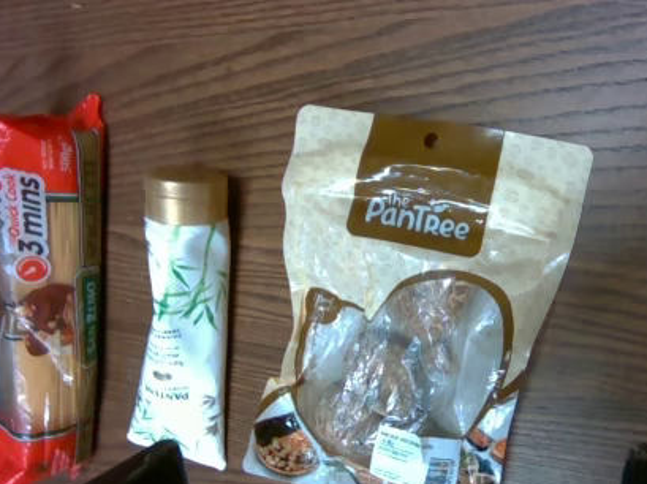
(1) What does the gold cap near (185, 189) measure across? (Unit: inches) Tell me briefly.
Solution: Around 1.8 in across.
(2) I want to know how far the gold cap near (185, 189) is from the red spaghetti packet near (37, 151). (Unit: inches) Tell me briefly.
Solution: Roughly 4.7 in in a straight line.
(3) Which sits closer to the camera, the brown PanTree pouch near (434, 204) or the red spaghetti packet near (37, 151), in this frame? Tell me briefly.
Solution: That would be the brown PanTree pouch.
